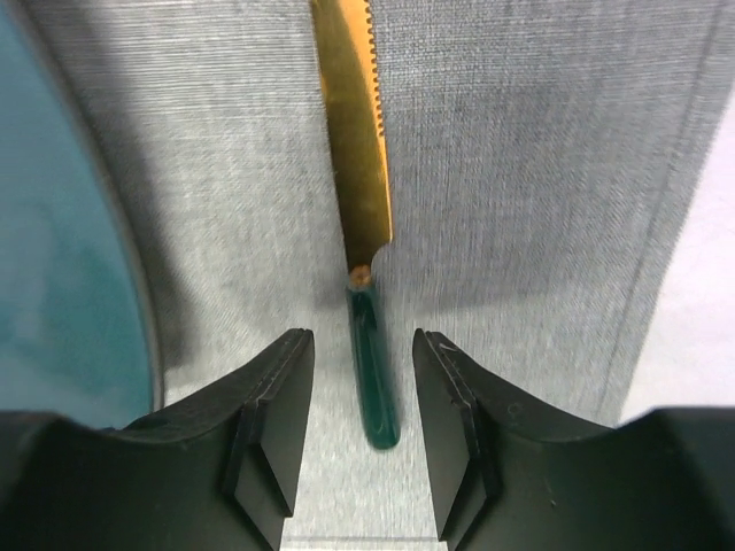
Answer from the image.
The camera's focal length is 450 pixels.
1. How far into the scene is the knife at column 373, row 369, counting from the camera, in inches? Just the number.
6.6
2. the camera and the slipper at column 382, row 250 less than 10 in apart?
not visible
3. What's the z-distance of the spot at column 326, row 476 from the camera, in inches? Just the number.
8.3
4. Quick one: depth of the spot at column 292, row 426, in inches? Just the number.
4.5
